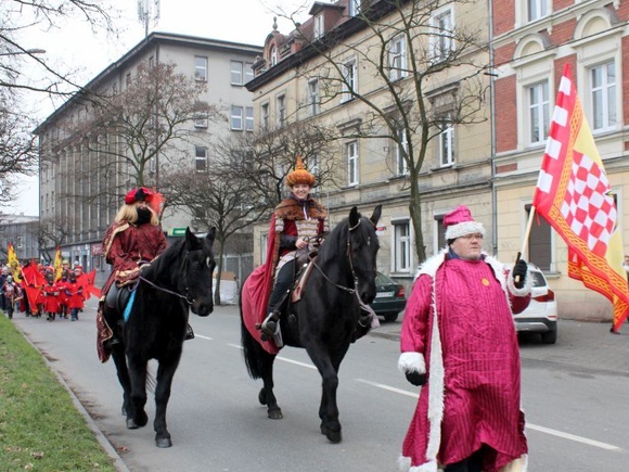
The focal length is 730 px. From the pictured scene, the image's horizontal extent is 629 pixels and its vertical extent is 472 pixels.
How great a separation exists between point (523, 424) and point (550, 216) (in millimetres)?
2427

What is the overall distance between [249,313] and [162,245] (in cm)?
116

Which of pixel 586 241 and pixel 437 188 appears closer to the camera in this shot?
pixel 586 241

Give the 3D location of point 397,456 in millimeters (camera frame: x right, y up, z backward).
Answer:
(680, -1804, -5937)

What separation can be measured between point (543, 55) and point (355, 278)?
17693 mm

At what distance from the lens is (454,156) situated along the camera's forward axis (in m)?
26.3

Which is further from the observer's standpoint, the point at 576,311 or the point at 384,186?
the point at 384,186

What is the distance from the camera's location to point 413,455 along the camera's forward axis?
470 cm

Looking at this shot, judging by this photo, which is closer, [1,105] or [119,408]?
[119,408]

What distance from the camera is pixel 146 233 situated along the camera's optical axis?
284 inches

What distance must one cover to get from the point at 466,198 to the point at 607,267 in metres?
18.4

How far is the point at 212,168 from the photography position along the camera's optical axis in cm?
3343

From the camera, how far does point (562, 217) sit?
6.73 metres

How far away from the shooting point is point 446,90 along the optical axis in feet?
86.3

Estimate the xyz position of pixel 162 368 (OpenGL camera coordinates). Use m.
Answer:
(-1.39, -1.21, -6.60)

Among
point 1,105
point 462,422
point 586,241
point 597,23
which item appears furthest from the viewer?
point 597,23

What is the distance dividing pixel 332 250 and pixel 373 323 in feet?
3.15

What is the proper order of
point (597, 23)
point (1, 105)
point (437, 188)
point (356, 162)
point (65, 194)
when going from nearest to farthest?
point (1, 105)
point (597, 23)
point (437, 188)
point (356, 162)
point (65, 194)

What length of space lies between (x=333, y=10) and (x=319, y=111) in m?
4.88

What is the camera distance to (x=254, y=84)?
4212 centimetres

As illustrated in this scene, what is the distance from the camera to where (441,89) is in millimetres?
26510

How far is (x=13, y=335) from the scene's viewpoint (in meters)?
16.3

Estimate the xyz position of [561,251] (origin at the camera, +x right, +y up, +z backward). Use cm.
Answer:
(724, -45, -2141)
